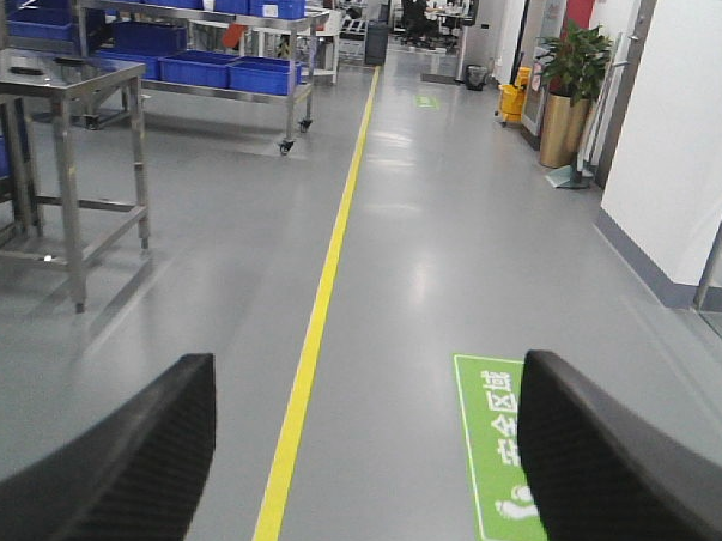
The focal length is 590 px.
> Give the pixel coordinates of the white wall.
(692, 135)
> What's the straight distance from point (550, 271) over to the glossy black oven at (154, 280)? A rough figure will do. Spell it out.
Not in view.
